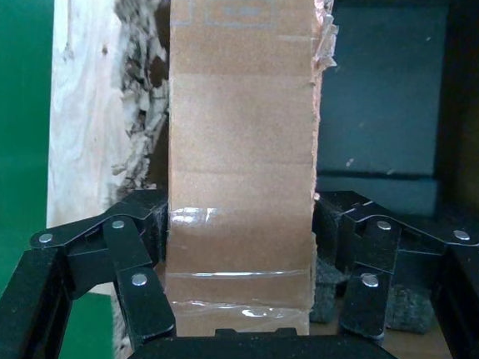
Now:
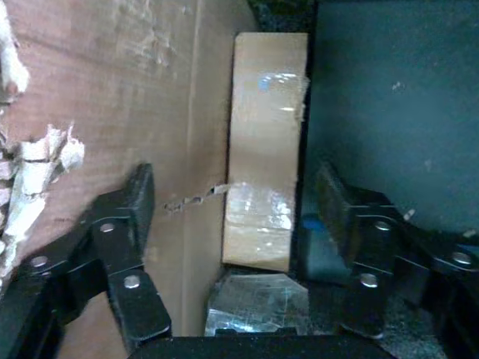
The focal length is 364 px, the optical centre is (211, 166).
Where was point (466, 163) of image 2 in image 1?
[386, 122]
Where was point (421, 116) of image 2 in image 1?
[356, 90]
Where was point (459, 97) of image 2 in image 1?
[380, 75]
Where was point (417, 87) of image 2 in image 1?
[352, 69]
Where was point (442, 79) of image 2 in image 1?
[369, 63]
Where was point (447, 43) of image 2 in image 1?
[371, 38]
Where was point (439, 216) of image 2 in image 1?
[369, 161]
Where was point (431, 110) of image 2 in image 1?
[362, 85]
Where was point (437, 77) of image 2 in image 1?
[365, 62]
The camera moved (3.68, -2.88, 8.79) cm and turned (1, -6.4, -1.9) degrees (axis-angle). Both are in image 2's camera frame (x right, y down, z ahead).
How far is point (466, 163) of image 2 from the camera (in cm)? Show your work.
Match in image 1: (386, 122)
Lens distortion: small
Without the rotation = (386, 122) rotated by (-1, 6.4, 1.9) degrees = (440, 133)
Parallax in y = 133 - 163 = -30 px
Pixels from centre = 133 - 166 = -33 px
Depth = (focal length * move down - pixels from centre * move ahead) / parallax = (364 * (-2.88) - (-33) * 8.79) / (-30) = (-1048.32 - (-290.07)) / (-30) = -758.25 / (-30) = 25.3 cm
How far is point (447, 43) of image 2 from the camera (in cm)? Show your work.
Match in image 1: (371, 38)
Lens distortion: small
Without the rotation = (371, 38) rotated by (-1, 6.4, 1.9) degrees = (425, 44)
Parallax in x = 425 - 447 = -22 px
Pixels from centre = 425 - 211 = 214 px
Depth = (focal length * move right - pixels from centre * move ahead) / parallax = (364 * 3.68 - 214 * 8.79) / (-22) = (1339.52 - 1881.06) / (-22) = -541.54 / (-22) = 24.6 cm
